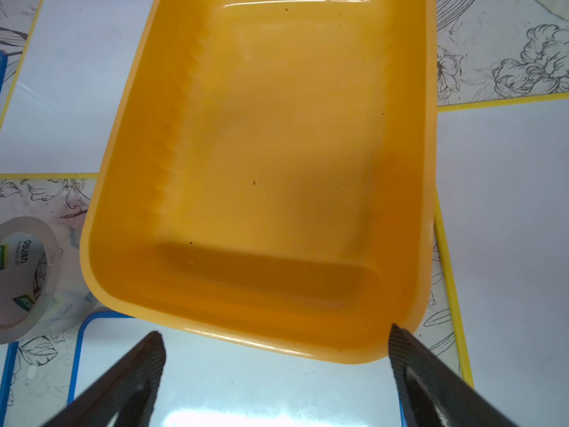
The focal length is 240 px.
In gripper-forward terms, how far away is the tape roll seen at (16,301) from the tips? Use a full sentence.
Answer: The forward offset of the tape roll seen at (16,301) from the gripper's fingertips along the tool axis is 11.4 cm.
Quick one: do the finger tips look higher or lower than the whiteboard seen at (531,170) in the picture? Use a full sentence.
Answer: The finger tips are lower in the picture.
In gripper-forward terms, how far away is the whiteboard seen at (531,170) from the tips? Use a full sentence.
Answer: The forward offset of the whiteboard seen at (531,170) from the gripper's fingertips along the tool axis is 14.7 cm.
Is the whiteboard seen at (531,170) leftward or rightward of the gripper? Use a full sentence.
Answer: To bring the tool in line with the whiteboard seen at (531,170), nudge it right.
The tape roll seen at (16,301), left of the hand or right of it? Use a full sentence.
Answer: Horizontally, the tape roll seen at (16,301) is offset from the gripper to the left.
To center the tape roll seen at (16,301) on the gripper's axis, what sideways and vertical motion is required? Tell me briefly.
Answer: Move the gripper 26.5 cm left and 10.0 cm down.
